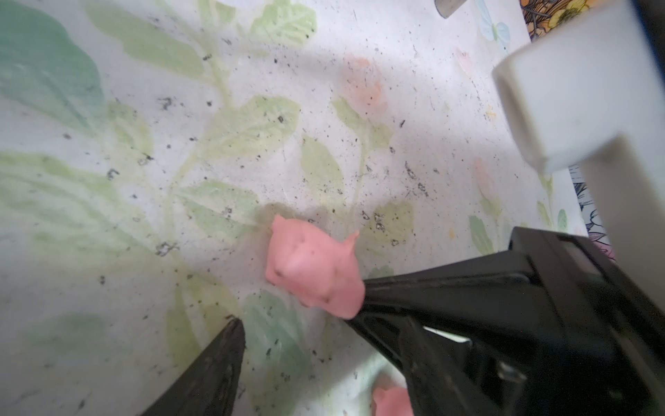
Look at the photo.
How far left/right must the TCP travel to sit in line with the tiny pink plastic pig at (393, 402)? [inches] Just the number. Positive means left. -1.4
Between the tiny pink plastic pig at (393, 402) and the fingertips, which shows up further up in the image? the fingertips
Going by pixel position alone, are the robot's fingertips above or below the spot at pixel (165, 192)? below
